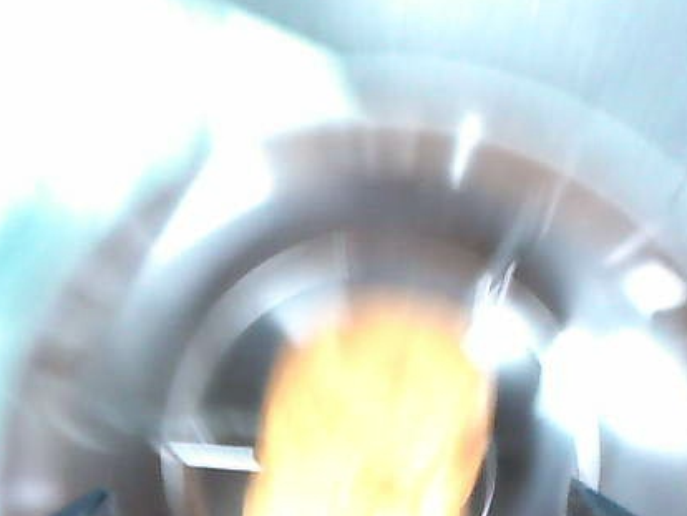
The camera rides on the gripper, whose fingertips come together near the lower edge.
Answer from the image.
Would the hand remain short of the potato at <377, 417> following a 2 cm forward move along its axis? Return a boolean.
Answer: true
